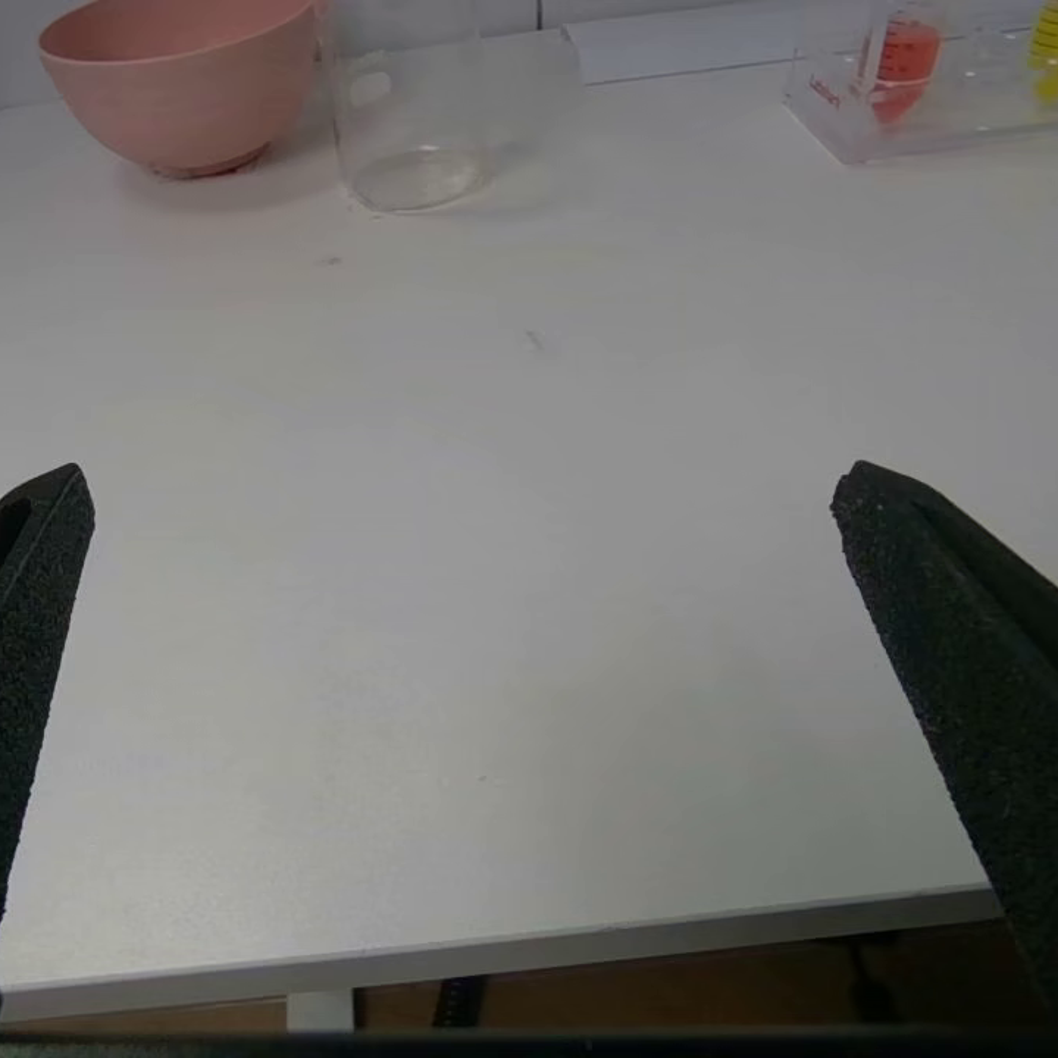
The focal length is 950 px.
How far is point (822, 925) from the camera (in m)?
0.208
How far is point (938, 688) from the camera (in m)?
0.098
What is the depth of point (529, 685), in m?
0.256
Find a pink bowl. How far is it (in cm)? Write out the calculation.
Pixel: (178, 71)
Edges: (59, 88), (307, 88)
Size in pixels = 307 − 59 = 248 px
Physical size ≈ 12.6 cm
Distance = focal length × physical size / size in pixels = 950 × 12.6 / 248 = 48.3 cm
